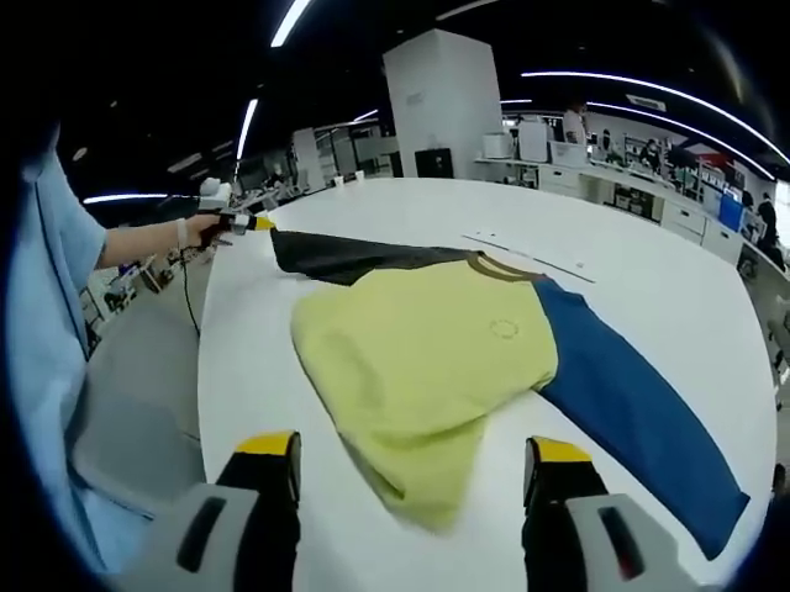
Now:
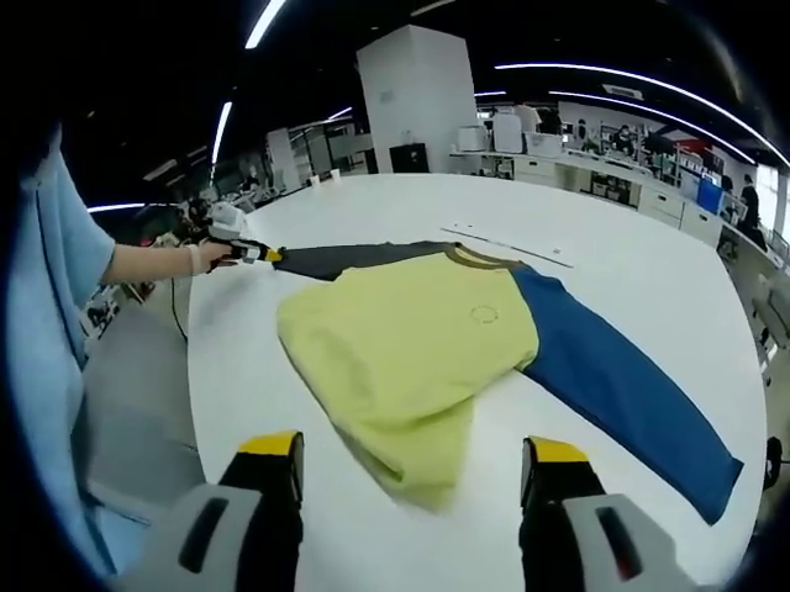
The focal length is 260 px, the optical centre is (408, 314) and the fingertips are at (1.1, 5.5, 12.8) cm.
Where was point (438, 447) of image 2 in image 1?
[444, 467]
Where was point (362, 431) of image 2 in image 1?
[367, 443]
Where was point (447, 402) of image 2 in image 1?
[458, 420]
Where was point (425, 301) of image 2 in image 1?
[443, 311]
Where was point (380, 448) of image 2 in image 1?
[384, 463]
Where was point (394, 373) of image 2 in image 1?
[406, 385]
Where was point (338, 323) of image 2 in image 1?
[353, 329]
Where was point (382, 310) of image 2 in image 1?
[398, 318]
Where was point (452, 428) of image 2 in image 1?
[460, 448]
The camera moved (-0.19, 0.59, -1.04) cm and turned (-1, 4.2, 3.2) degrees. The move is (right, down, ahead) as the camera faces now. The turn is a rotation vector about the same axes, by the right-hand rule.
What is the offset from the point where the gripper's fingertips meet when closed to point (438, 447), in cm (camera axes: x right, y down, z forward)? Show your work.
Same point in image 1: (444, 467)
Lens distortion: too large to triangulate
Depth ≈ 18.4 cm
Right of the camera ≈ 2.3 cm
Down from the camera ≈ 10.4 cm
Offset = (right, down, depth) - fingertips = (2.3, 10.4, 18.4) - (1.1, 5.5, 12.8) = (1.2, 4.9, 5.6) cm
Between the fingers? no
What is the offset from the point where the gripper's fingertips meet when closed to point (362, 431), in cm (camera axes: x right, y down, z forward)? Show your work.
Same point in image 1: (367, 443)
Lens distortion: too large to triangulate
Depth ≈ 19.6 cm
Right of the camera ≈ -3.8 cm
Down from the camera ≈ 9.5 cm
Offset = (right, down, depth) - fingertips = (-3.8, 9.5, 19.6) - (1.1, 5.5, 12.8) = (-4.9, 4.0, 6.8) cm
Between the fingers? no
